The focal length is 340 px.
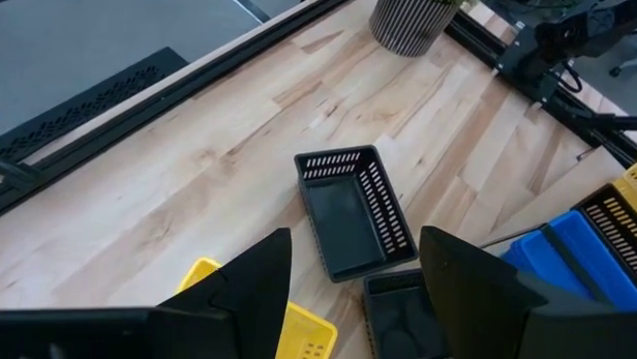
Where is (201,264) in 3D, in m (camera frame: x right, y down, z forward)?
(-0.112, 0.081, 0.320)

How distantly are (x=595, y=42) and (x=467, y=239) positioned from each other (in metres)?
0.390

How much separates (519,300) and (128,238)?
392 millimetres

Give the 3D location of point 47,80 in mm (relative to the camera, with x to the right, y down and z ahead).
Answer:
(-1050, -384, 1308)

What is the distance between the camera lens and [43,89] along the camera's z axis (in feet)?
4.222

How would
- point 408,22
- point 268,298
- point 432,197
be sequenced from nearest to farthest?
point 268,298 < point 432,197 < point 408,22

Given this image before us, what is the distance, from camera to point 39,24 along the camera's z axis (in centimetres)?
141.3

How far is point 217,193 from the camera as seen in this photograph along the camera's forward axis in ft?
1.355

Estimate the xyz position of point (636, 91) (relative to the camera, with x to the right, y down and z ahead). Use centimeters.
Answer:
(232.7, -64.3, 239.3)

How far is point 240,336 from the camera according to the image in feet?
0.202

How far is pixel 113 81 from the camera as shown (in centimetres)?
74.3

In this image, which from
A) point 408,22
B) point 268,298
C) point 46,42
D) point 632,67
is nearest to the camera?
point 268,298

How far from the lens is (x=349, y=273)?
0.377m

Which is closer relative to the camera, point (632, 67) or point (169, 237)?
point (169, 237)

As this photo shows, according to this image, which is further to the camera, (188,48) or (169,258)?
(188,48)

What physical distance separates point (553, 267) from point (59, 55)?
176.1cm

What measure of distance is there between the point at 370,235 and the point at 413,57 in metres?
0.371

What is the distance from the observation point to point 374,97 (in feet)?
1.825

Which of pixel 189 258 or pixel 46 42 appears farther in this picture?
pixel 46 42

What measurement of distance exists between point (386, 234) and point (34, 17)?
1.781 meters

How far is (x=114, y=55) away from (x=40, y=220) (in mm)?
1356

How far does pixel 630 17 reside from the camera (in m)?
0.490

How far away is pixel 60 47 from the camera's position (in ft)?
4.557
